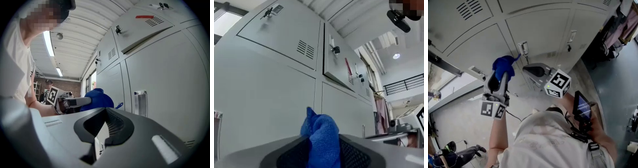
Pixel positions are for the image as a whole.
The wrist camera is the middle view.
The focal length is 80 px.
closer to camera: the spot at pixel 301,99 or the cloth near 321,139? the cloth near 321,139
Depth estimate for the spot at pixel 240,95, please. about 0.128 m
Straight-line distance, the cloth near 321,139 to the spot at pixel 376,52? about 5.157 m
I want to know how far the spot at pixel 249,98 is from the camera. about 0.138 m
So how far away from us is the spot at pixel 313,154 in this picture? about 0.076 m
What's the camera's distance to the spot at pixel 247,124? about 0.119 m
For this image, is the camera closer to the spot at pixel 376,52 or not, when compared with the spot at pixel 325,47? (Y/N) N
